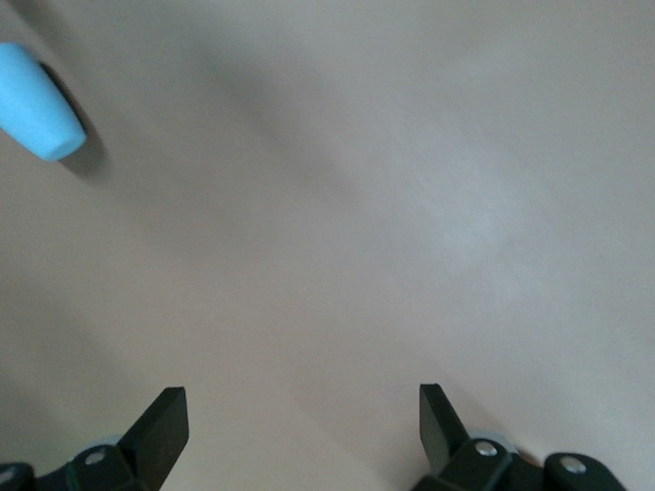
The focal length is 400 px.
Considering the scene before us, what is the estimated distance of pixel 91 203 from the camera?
1.621 ft

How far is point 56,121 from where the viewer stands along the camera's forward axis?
0.432m

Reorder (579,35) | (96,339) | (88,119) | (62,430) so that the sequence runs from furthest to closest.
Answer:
(62,430)
(96,339)
(88,119)
(579,35)

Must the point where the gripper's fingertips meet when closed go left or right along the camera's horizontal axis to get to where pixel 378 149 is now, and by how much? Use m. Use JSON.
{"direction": "right", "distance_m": 0.065}

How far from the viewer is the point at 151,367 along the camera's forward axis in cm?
56.1

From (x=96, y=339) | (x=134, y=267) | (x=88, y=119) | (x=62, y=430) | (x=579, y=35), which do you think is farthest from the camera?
(x=62, y=430)

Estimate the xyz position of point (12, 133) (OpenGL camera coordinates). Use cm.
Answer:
(-34.4, 12.3, -42.5)

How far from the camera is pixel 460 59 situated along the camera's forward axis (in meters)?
0.410

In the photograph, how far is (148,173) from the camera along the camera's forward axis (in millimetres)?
477

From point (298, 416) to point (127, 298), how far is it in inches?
11.35

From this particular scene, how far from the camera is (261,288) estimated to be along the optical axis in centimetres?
50.9

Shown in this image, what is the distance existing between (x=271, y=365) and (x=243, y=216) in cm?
21.0

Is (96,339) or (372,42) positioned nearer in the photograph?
(372,42)

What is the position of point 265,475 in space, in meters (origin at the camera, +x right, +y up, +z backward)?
(-0.099, -0.350, -0.602)

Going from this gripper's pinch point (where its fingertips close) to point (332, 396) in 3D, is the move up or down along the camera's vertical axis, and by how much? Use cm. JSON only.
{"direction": "down", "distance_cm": 14.8}

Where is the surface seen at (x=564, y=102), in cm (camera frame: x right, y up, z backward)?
(24.7, 15.2, -41.3)

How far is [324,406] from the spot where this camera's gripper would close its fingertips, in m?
0.424

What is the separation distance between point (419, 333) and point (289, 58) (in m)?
0.362

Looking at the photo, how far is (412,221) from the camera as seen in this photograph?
46.6 cm

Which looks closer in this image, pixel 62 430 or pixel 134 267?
pixel 134 267

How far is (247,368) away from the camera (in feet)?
1.794

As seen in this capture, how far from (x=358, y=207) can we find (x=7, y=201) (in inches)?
17.65

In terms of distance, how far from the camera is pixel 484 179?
44.4cm

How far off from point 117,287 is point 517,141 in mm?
527

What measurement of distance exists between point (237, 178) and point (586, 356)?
19.21 inches

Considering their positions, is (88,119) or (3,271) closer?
(88,119)

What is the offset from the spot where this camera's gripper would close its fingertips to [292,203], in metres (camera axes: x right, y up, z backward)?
(-0.034, 0.112, -0.308)
